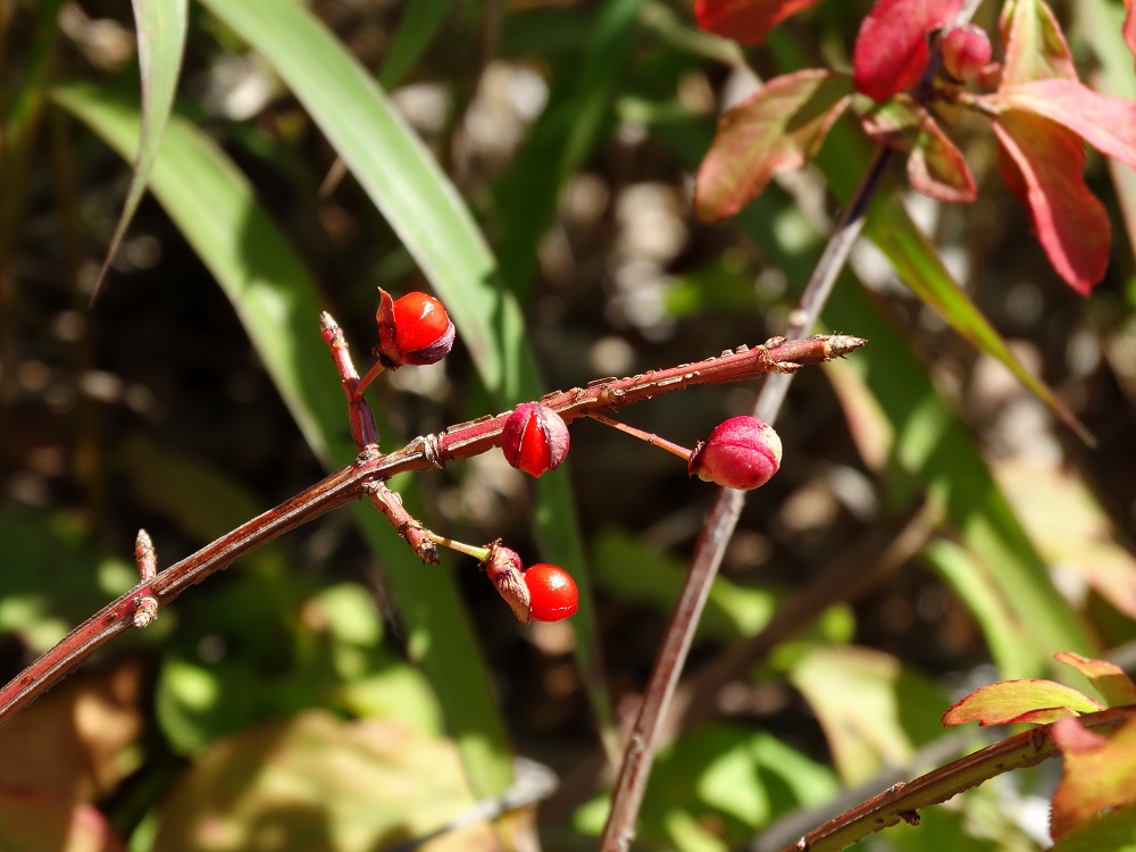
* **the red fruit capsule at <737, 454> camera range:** 0.117 metres
